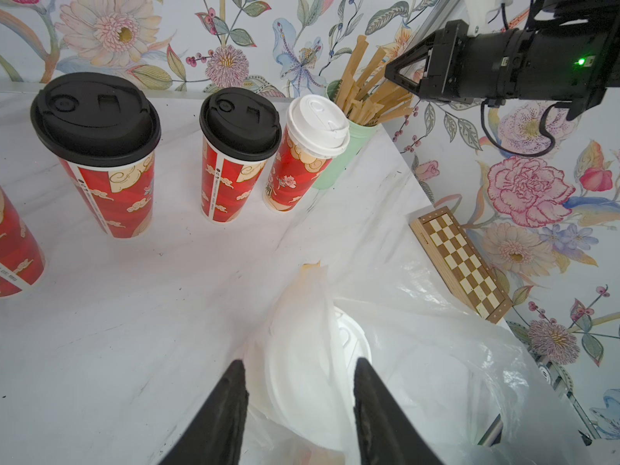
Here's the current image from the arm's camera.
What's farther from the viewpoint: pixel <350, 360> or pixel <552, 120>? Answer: pixel <552, 120>
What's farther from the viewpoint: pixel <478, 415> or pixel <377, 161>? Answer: pixel <377, 161>
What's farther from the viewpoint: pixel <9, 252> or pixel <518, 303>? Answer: pixel <518, 303>
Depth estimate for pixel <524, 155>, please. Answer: around 56.4 cm
